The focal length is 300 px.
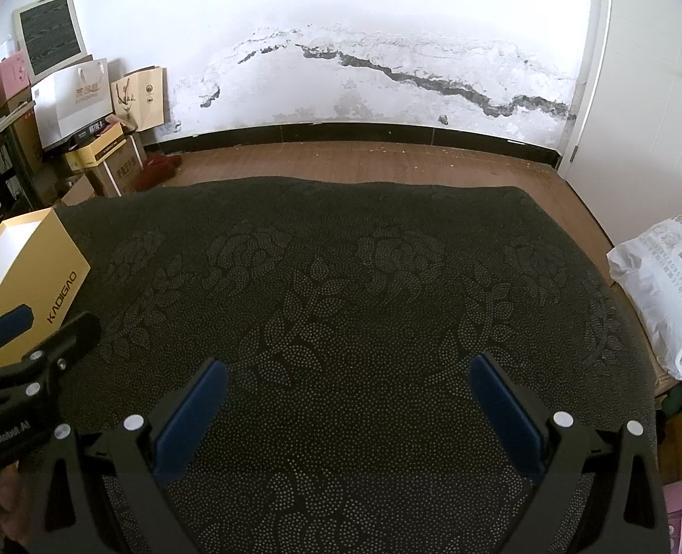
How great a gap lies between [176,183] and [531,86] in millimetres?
1880

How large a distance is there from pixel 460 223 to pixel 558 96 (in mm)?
1552

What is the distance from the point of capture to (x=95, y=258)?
0.310 metres

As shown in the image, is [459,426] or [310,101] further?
[310,101]

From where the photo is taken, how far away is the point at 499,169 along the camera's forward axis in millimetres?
1285

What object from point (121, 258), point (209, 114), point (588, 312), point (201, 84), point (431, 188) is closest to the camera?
point (588, 312)

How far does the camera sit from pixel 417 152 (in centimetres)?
135.4

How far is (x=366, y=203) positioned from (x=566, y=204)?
1.360 m

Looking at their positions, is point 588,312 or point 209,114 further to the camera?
point 209,114

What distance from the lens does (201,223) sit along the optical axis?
0.339 metres

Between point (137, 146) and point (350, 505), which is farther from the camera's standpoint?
point (137, 146)

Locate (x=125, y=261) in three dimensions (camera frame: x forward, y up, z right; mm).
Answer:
(301, 20, -271)

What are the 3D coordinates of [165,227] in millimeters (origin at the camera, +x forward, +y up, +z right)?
(336, 64, -231)

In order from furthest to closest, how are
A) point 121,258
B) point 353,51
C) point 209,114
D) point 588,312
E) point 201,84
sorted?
1. point 209,114
2. point 201,84
3. point 353,51
4. point 121,258
5. point 588,312

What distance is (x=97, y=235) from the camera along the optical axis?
1.117 feet

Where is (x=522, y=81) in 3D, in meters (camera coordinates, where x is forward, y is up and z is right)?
(1.047, 0.996, 0.916)

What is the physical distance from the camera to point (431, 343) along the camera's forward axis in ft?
0.758

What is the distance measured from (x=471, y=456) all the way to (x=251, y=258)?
0.885 feet

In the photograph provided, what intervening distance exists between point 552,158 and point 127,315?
1973 millimetres

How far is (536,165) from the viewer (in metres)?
1.353

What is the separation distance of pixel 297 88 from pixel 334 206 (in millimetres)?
1227

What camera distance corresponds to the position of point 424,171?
1.240 meters

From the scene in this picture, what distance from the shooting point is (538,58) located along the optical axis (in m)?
0.922
